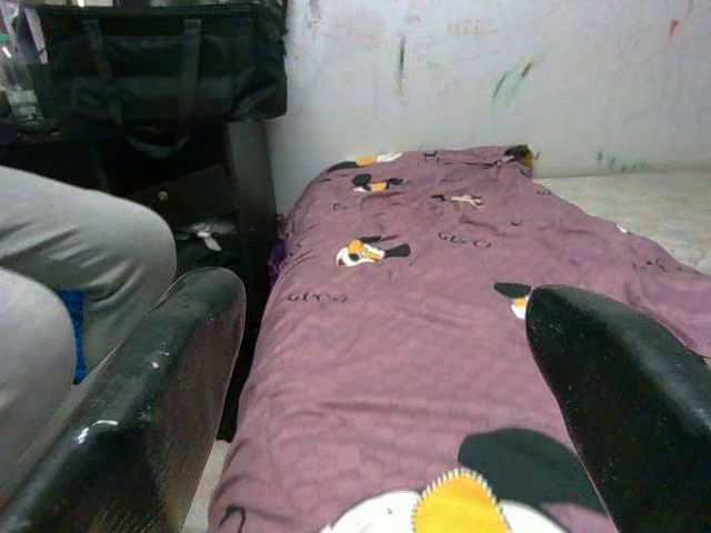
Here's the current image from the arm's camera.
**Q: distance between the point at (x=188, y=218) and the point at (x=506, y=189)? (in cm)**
76.4 cm

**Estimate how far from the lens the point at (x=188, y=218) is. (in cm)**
102.5 cm

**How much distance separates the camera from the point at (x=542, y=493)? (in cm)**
33.7 cm

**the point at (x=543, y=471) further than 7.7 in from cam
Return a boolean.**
True

